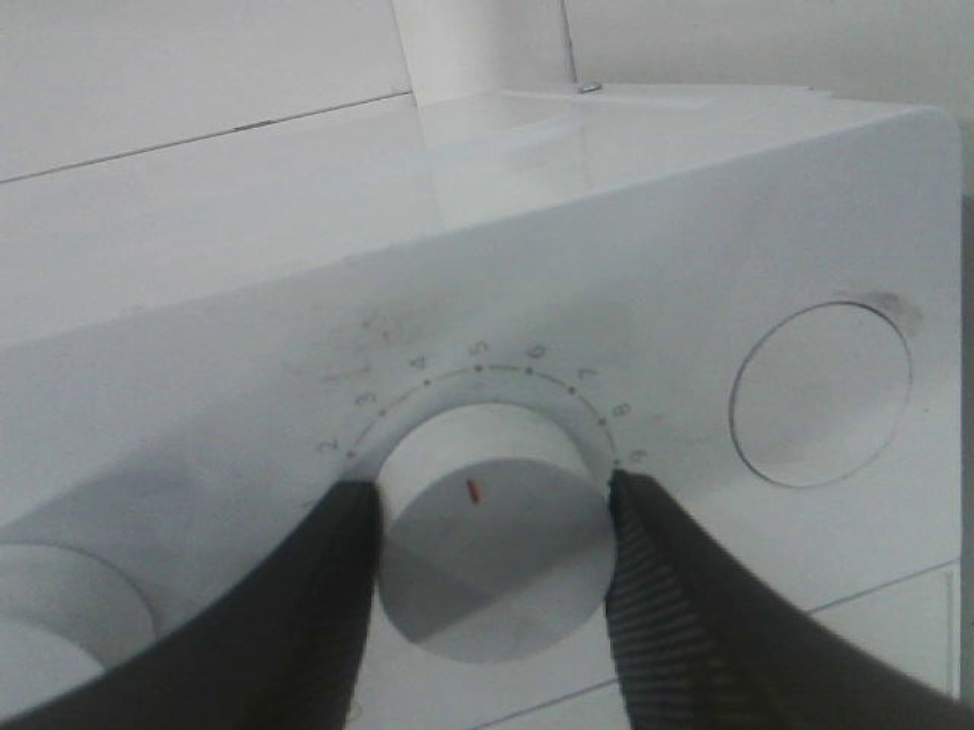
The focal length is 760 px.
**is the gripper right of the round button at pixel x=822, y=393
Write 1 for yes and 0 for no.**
0

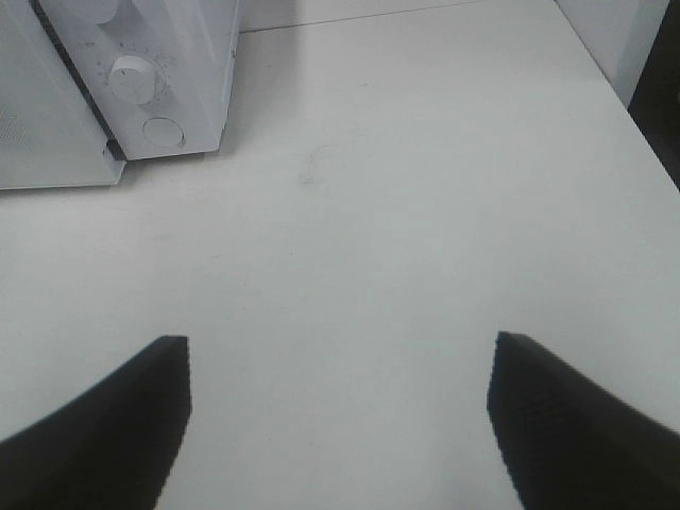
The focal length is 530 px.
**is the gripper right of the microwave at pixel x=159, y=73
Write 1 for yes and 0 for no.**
1

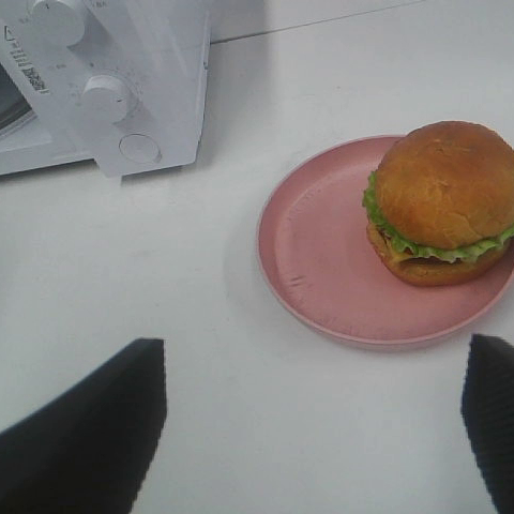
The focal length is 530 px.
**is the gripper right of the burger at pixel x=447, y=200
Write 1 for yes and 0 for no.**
0

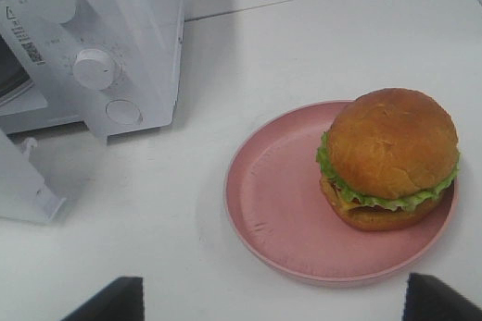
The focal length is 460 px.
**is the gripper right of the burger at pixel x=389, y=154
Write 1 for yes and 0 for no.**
0

